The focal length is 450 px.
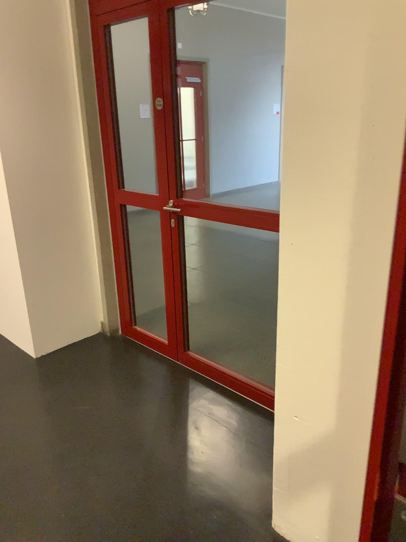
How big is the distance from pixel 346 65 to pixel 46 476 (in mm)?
2021

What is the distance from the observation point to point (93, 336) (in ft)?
10.9

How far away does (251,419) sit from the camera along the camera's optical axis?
2.37 metres

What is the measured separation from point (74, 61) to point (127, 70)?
56 cm

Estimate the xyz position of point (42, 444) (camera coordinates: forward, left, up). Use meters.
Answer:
(2.23, 0.79, -0.89)

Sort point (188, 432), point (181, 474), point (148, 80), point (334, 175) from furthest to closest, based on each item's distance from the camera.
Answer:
point (148, 80) > point (188, 432) > point (181, 474) > point (334, 175)

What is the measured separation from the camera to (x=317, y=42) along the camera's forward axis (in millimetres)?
1146

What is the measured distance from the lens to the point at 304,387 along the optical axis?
1461mm

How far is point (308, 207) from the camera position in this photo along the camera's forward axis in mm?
1283

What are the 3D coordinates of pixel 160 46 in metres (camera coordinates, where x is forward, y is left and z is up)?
(2.44, 0.23, 1.19)

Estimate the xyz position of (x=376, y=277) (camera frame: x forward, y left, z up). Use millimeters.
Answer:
(1185, -460, -32)

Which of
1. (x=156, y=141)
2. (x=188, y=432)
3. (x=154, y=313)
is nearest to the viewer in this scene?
(x=188, y=432)

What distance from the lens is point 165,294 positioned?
281cm

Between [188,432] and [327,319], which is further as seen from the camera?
[188,432]

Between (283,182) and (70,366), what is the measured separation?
2144mm

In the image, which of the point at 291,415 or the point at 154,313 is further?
the point at 154,313

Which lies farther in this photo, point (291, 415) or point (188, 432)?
point (188, 432)

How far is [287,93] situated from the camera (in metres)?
1.26

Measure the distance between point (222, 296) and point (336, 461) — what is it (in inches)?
102

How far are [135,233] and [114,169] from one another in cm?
74

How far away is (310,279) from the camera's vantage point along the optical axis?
52.8 inches

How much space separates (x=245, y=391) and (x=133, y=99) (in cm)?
225

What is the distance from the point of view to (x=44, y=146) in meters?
2.80
